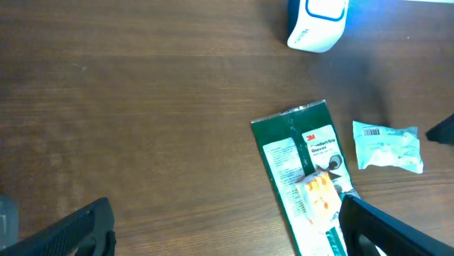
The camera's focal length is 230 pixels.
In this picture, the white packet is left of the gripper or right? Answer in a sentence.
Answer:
Horizontally, the white packet is offset from the gripper to the right.
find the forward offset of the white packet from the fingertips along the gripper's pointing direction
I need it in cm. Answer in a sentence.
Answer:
The remaining forward travel before the fingers are even with the white packet is 26 cm.
